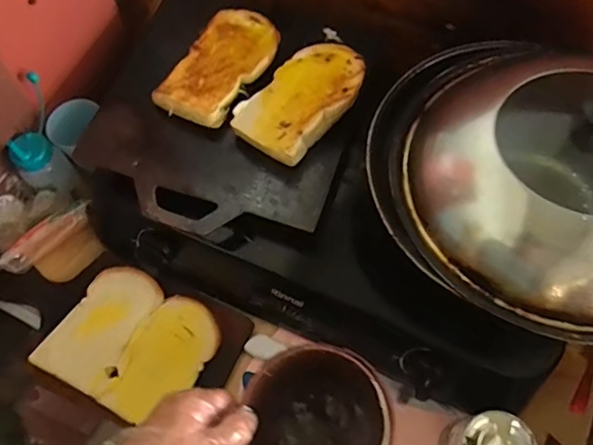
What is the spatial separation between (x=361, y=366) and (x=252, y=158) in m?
0.266

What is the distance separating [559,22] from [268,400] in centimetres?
52.4

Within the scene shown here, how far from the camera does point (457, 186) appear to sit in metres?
0.531

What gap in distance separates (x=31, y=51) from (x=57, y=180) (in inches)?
6.09

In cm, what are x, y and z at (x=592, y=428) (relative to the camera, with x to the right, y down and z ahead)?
(34.7, 24.2, 63.0)

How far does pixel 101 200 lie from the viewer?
2.413 feet

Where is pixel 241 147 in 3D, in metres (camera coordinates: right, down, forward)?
(-0.063, -0.087, 0.622)

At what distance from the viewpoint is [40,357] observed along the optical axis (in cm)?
63.0

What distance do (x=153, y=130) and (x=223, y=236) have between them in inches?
6.01

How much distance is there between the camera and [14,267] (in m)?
0.633

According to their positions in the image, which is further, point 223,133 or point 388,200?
point 223,133

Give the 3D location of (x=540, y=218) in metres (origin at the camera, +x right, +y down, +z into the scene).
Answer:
(0.248, -0.004, 0.546)

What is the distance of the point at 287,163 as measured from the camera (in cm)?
58.1

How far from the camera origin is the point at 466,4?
653 millimetres

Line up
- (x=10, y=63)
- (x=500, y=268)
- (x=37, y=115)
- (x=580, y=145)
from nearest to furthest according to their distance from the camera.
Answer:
1. (x=580, y=145)
2. (x=500, y=268)
3. (x=10, y=63)
4. (x=37, y=115)

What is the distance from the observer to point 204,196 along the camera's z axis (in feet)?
1.943

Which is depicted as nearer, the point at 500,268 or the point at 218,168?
the point at 500,268

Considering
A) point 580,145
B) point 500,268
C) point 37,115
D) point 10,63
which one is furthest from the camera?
point 37,115

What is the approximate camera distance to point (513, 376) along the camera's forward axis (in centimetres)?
59.5

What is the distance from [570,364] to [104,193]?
62.8 cm

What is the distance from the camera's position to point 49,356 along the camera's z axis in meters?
0.630

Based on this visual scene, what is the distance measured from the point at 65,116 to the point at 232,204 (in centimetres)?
28.7

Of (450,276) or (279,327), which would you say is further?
(279,327)
